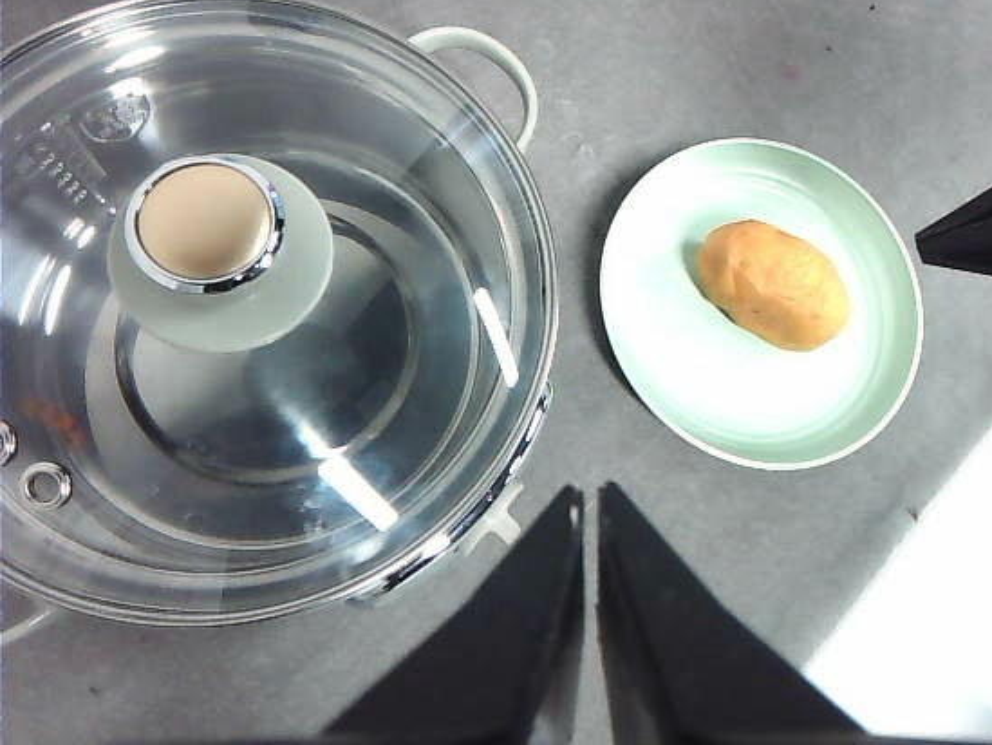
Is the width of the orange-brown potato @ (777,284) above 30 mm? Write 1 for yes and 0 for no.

1

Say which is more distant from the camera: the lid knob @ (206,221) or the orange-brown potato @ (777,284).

The orange-brown potato

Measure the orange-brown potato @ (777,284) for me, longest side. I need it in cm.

Roughly 9.3 cm

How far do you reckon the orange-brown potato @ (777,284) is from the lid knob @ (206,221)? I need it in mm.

Roughly 301 mm

